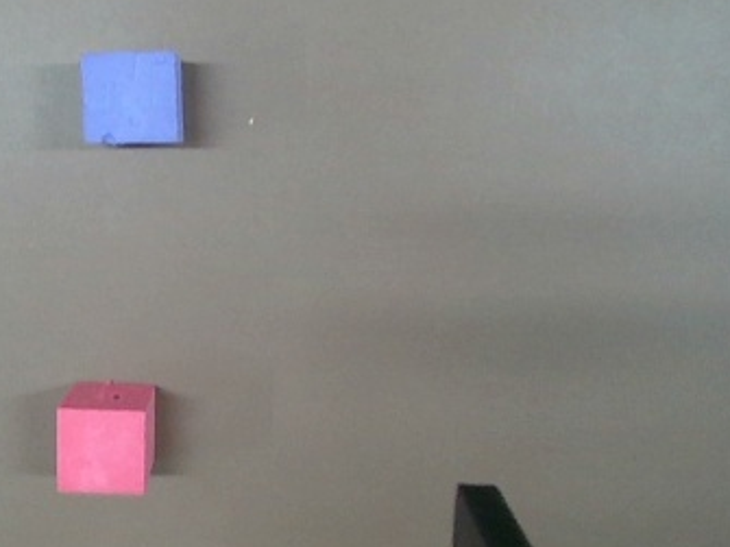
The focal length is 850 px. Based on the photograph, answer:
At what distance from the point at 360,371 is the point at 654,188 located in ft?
0.840

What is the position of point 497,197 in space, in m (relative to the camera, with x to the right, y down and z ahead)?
(0.096, -0.057, 0.634)

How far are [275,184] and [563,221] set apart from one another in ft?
0.702

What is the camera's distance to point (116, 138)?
534mm

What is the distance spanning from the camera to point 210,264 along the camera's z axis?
2.005ft

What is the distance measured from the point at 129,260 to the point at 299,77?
18.1cm

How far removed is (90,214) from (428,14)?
283 mm

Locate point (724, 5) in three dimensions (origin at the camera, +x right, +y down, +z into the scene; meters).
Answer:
(0.260, -0.196, 0.634)

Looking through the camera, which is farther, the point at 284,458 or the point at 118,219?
the point at 284,458

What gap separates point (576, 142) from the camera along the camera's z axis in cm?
63.6

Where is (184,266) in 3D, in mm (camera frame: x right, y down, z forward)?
(-133, -5, 609)

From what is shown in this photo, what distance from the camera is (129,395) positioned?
594mm

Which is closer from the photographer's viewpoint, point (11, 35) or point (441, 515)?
point (11, 35)

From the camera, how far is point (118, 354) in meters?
0.612

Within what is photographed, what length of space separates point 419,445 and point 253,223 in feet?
0.687

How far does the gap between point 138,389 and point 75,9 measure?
27.7 cm

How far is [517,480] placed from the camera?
0.671 m

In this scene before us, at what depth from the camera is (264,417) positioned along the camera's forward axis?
0.635 m

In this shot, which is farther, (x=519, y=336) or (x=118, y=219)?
(x=519, y=336)

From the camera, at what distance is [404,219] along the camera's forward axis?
0.626 m

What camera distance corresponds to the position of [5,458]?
2.009ft
